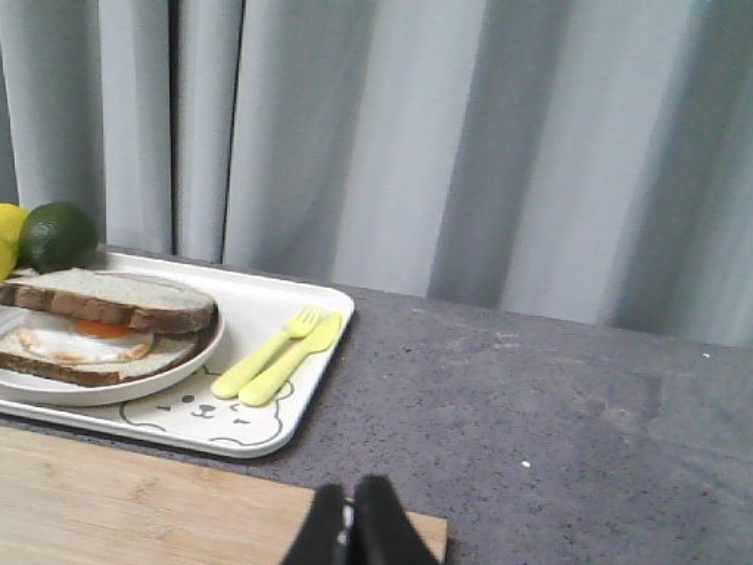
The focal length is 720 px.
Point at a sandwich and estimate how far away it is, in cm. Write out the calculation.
Location: (93, 328)
Opposite edges: (22, 321), (210, 340)
Apparent size = sqrt((210 - 22)**2 + (340 - 321)**2) = 189 px
Physical size ~ 14.1 cm
Distance from the camera = focal length * physical size / apparent size = 720 * 14.1 / 189 = 53.7 cm
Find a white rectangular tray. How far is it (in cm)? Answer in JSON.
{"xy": [181, 416], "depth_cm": 51.0}
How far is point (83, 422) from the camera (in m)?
0.482
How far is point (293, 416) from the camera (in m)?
0.519
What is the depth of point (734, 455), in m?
0.528
